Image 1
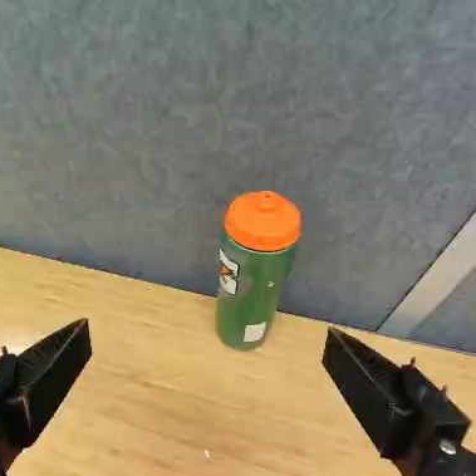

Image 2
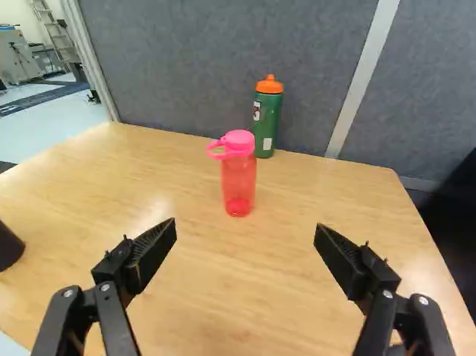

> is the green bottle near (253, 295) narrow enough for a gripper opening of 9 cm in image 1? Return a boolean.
true
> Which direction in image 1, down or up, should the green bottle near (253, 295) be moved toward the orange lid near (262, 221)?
up
